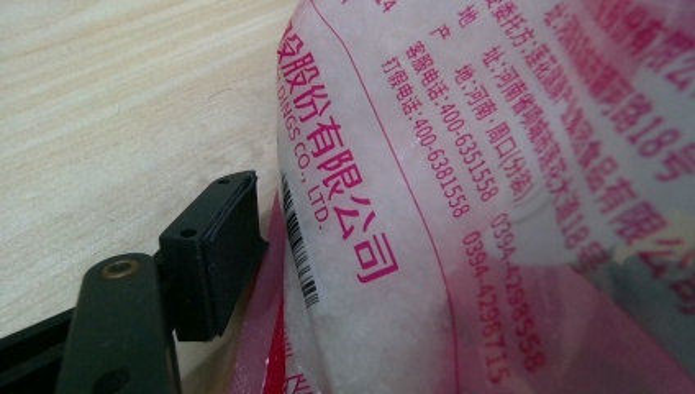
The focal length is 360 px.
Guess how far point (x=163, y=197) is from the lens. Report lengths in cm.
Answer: I'd estimate 10.4 cm.
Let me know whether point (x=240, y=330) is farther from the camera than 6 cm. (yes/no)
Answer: Yes.
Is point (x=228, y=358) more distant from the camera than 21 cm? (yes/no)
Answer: No.
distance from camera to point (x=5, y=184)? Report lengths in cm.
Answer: Looks like 9.3 cm.
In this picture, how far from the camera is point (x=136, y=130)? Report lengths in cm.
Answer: Looks like 11.1 cm.
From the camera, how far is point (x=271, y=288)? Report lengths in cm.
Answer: Around 8.9 cm.
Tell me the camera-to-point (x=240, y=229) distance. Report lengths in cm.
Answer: Depth: 7.9 cm.
